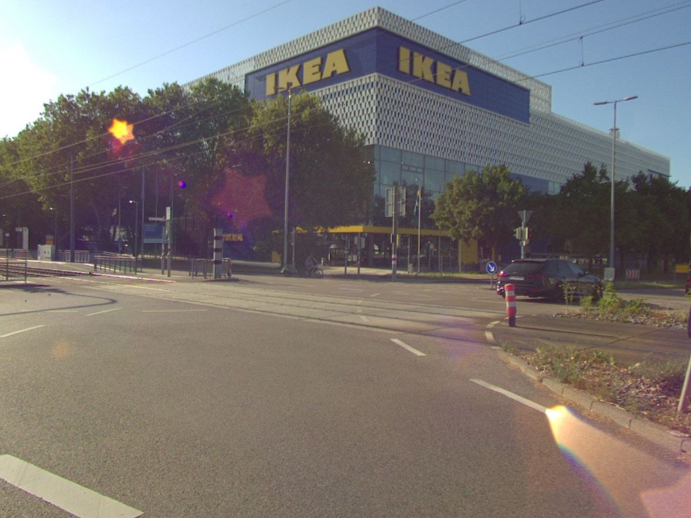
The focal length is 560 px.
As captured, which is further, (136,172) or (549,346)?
(136,172)

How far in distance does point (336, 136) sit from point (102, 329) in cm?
4238

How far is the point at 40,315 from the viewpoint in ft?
39.6

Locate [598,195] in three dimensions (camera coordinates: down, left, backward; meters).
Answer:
(-8.20, -32.53, -76.70)

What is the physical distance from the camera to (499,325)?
11.7 m

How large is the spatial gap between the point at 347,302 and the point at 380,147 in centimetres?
5622

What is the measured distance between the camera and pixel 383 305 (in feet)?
52.7

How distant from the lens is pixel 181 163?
56989 millimetres

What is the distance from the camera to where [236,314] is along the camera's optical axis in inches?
495

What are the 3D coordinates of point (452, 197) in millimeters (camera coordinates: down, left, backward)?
(-6026, -10637, -57264)

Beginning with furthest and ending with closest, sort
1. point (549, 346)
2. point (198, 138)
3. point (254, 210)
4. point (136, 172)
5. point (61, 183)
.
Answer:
point (136, 172), point (61, 183), point (198, 138), point (254, 210), point (549, 346)

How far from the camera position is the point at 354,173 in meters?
53.8

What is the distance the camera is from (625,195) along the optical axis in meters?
73.3

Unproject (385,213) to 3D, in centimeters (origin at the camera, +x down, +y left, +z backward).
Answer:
(-303, -265, -3854)

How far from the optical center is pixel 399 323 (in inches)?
461

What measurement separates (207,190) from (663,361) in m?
50.8

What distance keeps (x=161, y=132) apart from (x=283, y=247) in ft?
69.5

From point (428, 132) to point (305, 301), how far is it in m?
65.3

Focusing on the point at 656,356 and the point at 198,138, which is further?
the point at 198,138

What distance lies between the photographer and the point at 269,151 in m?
50.1

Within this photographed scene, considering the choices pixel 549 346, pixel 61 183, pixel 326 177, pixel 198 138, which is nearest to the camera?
pixel 549 346

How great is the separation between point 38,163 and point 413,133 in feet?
157

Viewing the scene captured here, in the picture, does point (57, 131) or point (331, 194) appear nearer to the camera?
point (331, 194)
